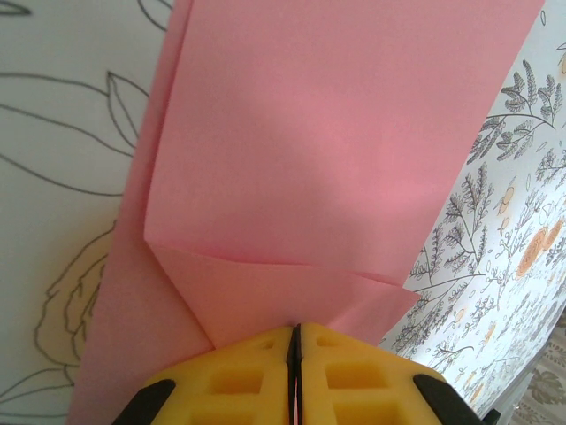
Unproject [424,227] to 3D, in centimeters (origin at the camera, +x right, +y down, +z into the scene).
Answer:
(4.8, 0.5, 11.9)

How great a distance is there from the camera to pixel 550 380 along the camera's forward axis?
552 millimetres

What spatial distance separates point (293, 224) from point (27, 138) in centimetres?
5.1

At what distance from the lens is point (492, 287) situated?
0.206m

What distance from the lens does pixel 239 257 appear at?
0.072 m

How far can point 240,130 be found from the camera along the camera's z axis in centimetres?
6.1

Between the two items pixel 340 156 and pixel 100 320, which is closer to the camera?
pixel 100 320

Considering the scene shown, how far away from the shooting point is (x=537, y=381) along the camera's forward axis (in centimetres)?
56.4

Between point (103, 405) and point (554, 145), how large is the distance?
0.713 ft

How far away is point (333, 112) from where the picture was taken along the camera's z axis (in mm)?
73

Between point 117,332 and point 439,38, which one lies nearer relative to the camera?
point 117,332

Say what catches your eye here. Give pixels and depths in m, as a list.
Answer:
- paper [335,177]: 0.081 m

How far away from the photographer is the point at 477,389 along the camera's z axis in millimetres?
313

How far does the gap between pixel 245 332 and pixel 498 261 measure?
0.562 ft

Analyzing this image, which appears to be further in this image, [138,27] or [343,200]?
[343,200]

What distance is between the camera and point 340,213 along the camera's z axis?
0.088 m

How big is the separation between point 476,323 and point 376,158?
183 millimetres

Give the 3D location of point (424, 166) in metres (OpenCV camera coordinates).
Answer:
(0.042, -0.014, 0.104)
